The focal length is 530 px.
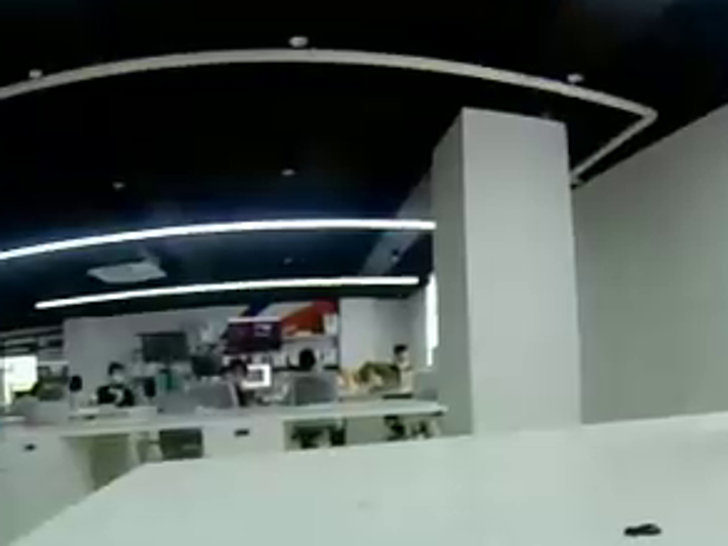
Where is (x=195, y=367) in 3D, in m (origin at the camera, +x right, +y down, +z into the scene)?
(-1.685, 0.835, 5.002)

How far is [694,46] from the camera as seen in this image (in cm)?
223.6

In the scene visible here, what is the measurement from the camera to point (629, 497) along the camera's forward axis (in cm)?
47.0

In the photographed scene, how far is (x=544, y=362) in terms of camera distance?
281.2 cm

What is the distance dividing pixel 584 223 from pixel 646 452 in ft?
10.793

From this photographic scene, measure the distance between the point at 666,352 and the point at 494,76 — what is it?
1923 mm

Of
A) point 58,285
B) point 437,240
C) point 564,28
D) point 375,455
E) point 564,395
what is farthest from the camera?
point 58,285

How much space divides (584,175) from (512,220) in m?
1.222

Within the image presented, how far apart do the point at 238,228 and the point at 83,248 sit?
177.8 centimetres

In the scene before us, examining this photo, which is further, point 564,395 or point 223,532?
point 564,395

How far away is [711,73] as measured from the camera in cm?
238.2

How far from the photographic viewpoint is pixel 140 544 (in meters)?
0.432

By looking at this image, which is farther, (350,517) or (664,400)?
(664,400)

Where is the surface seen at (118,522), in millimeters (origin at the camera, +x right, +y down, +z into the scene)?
(-299, 255, 515)

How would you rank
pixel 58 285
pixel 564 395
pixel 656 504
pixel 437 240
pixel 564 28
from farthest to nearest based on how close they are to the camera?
pixel 58 285
pixel 437 240
pixel 564 395
pixel 564 28
pixel 656 504

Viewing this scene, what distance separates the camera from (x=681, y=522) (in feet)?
1.206

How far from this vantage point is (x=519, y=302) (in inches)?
112.40

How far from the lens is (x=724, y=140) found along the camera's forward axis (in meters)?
2.399

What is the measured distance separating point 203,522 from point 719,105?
3.173 m

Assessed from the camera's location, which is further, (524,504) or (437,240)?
(437,240)

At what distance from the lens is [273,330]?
17.177 ft

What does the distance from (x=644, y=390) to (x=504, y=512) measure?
292.8 centimetres

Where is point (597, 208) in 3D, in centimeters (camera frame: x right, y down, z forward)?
(164.5, -52.6, 357.6)
